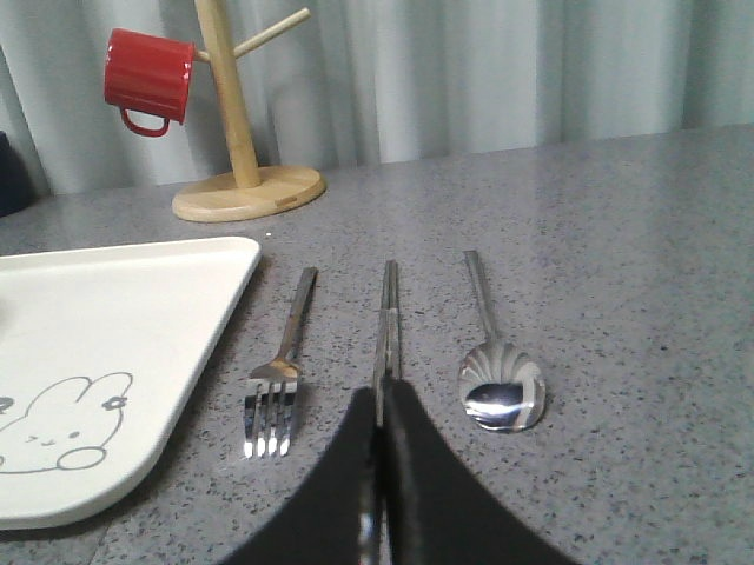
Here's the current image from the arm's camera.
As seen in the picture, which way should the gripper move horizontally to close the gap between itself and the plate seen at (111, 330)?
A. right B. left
B.
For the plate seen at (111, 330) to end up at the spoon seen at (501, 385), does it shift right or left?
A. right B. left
A.
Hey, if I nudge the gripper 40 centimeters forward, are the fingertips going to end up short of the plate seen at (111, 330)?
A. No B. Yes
A.
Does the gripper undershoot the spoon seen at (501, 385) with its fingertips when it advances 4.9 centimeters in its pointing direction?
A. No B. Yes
B.
